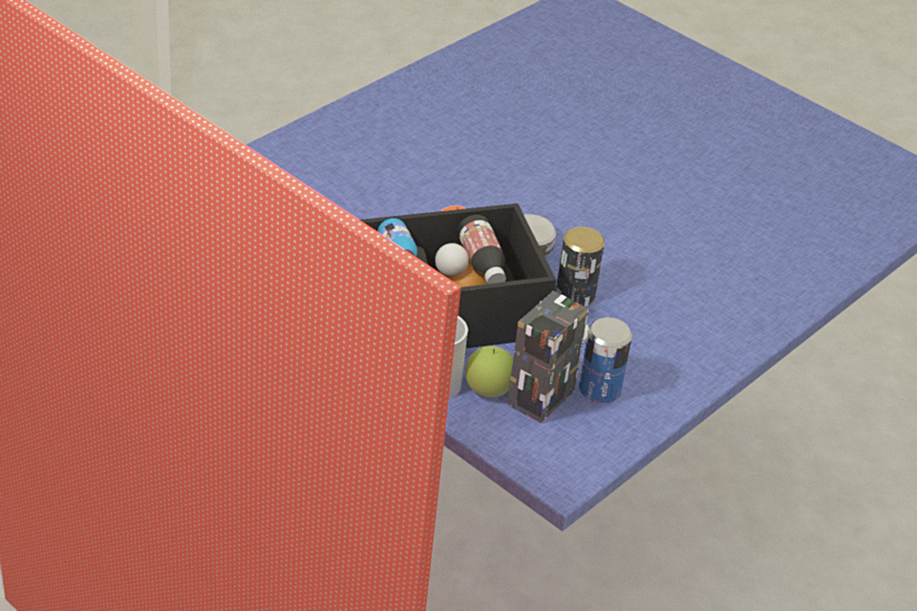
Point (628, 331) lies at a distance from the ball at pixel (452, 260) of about 0.3 m.
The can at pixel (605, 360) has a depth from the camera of 2.5 m.
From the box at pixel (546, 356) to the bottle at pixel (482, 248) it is 0.3 m.
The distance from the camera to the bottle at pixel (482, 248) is 2.6 m.
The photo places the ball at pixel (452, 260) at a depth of 2.6 m.
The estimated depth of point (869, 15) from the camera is 5.2 m.
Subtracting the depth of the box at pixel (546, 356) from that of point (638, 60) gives 0.9 m.
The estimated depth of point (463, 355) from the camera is 2.5 m.
